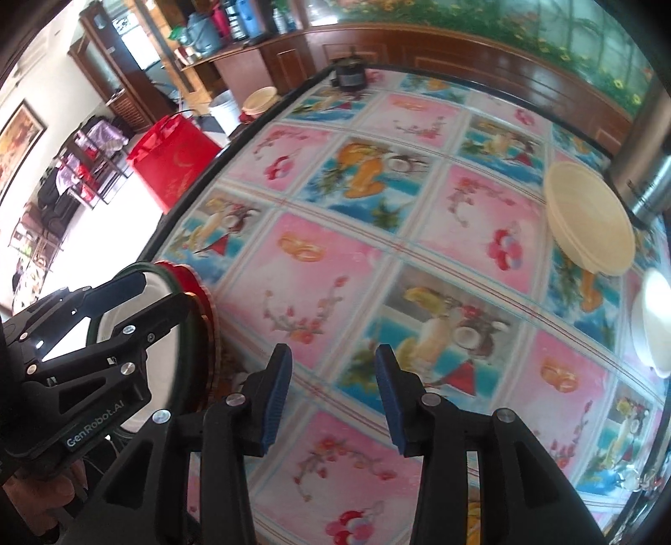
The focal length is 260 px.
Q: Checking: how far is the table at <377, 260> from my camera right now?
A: Approximately 236 millimeters.
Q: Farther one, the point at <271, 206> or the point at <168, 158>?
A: The point at <168, 158>.
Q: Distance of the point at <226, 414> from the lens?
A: Approximately 70 millimeters.
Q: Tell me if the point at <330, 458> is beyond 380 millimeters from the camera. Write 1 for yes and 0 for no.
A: 0
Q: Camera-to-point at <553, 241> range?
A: Approximately 202 millimeters.
